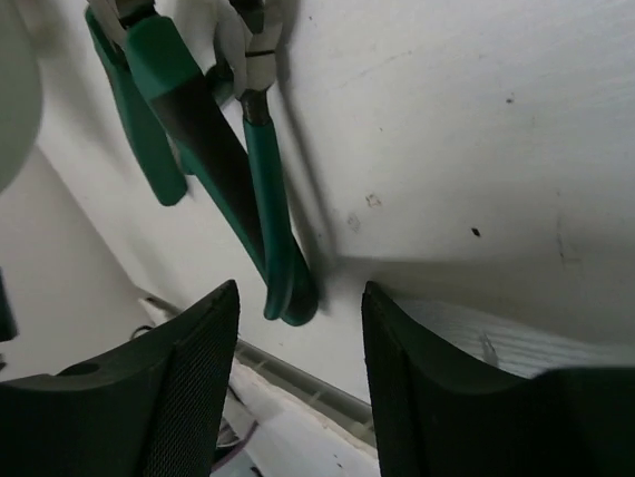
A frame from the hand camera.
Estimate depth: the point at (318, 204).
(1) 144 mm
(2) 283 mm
1
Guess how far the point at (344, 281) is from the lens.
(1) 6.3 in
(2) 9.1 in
1
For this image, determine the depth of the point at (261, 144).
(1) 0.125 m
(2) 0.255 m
1
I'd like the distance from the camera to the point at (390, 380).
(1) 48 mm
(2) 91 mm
2
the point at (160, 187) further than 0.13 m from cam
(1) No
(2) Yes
2
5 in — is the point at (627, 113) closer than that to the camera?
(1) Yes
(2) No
1
